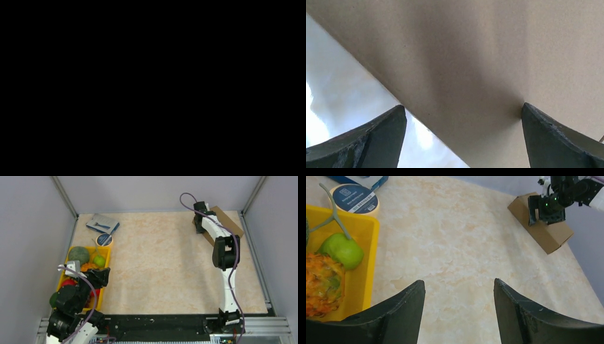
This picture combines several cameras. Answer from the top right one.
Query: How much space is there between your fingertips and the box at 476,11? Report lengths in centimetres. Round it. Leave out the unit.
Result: 6
